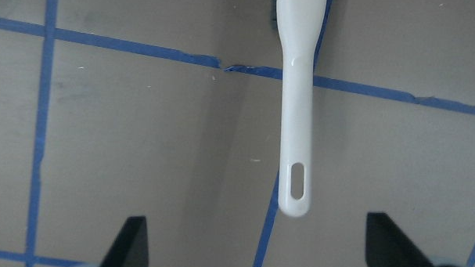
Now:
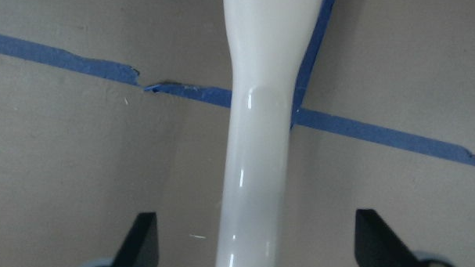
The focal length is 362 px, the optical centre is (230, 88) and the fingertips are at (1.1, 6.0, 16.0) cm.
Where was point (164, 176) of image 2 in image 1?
[235, 122]
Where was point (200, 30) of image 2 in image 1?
[254, 34]
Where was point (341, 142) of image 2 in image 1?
[338, 94]
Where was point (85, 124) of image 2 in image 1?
[190, 92]
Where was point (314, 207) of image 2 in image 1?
[325, 136]
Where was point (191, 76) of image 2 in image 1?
[250, 60]
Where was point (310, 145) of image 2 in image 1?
[319, 98]
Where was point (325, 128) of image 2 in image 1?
[328, 86]
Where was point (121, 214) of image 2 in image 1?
[209, 149]
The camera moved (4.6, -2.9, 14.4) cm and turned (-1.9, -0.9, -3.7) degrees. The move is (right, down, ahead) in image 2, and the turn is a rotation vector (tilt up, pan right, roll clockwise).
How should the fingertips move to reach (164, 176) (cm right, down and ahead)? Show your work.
In image 1: (235, 122)
Lens distortion: small
Without the rotation = (235, 122) rotated by (1.9, 0.9, 3.7) degrees = (239, 110)
Disparity in x = 239 − 164 = 75 px
Pixels from centre = 239 − 230 = 9 px
Depth = (focal length × move right − pixels from centre × move ahead) ÷ disparity = (362 × 4.6 − 9 × 14.4) ÷ 75 = (1665.2 − 129.6) ÷ 75 = 1535.6 ÷ 75 = 20.5 cm
Right of the camera = (x − centre x) × depth ÷ focal length = (164 − 230) × 20.5 ÷ 362 = -3.7 cm
Down from the camera = (y − centre y) × depth ÷ focal length = (176 − 88) × 20.5 ÷ 362 = 5.0 cm
Offset = (right, down, depth) − fingertips = (-3.7, 5.0, 20.5) − (1.1, 6.0, 16.0) = (-4.8, -1.0, 4.5) cm
Between the fingers? no
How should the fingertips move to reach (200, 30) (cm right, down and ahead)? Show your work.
In image 1: (254, 34)
Lens distortion: small
Without the rotation = (254, 34) rotated by (1.9, 0.9, 3.7) degrees = (264, 23)
Disparity in x = 264 − 200 = 64 px
Pixels from centre = 264 − 230 = 34 px
Depth = (focal length × move right − pixels from centre × move ahead) ÷ disparity = (362 × 4.6 − 34 × 14.4) ÷ 64 = (1665.2 − 489.6) ÷ 64 = 1175.6 ÷ 64 = 18.4 cm
Right of the camera = (x − centre x) × depth ÷ focal length = (200 − 230) × 18.4 ÷ 362 = -1.5 cm
Down from the camera = (y − centre y) × depth ÷ focal length = (30 − 88) × 18.4 ÷ 362 = -2.9 cm
Offset = (right, down, depth) − fingertips = (-1.5, -2.9, 18.4) − (1.1, 6.0, 16.0) = (-2.6, -8.9, 2.4) cm
Between the fingers? no
